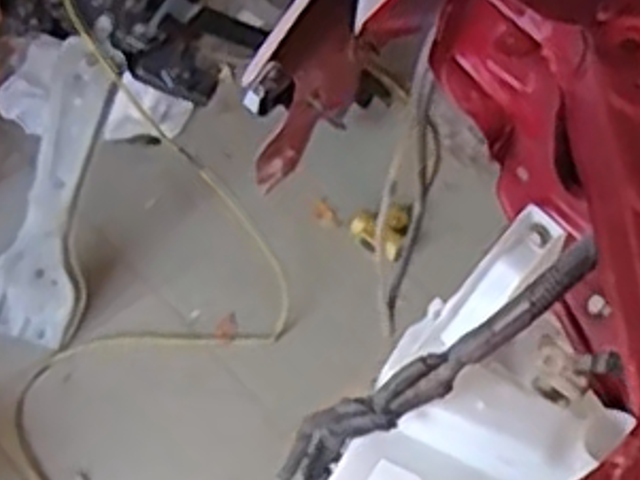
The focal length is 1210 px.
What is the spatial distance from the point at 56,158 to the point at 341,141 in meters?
0.435

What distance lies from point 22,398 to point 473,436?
1.011 m

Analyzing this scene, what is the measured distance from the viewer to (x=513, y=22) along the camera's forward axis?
2.132 ft

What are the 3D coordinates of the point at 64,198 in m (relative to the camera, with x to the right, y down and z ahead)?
(-0.333, -0.054, 1.568)

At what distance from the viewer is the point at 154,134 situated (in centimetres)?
182.0

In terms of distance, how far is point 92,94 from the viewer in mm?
1585

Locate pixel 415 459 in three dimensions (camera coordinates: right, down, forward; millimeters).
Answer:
(59, 136, 749)

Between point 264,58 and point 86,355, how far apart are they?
106.0 centimetres

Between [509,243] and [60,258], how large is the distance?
96.5cm

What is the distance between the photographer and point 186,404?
160.2 cm

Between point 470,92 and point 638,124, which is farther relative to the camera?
point 470,92

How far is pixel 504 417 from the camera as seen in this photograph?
743mm

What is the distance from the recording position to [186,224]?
1.751m

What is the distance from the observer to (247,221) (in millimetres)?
1744

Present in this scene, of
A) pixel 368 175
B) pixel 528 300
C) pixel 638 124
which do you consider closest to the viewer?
pixel 638 124

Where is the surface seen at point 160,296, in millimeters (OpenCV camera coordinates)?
(-223, 79, 1684)

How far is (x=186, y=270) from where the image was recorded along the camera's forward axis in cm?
172.0

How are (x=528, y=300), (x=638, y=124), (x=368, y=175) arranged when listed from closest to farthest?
1. (x=638, y=124)
2. (x=528, y=300)
3. (x=368, y=175)

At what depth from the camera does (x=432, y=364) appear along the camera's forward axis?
719 mm

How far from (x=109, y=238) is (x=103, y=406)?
0.855 ft

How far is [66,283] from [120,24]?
34.9 cm
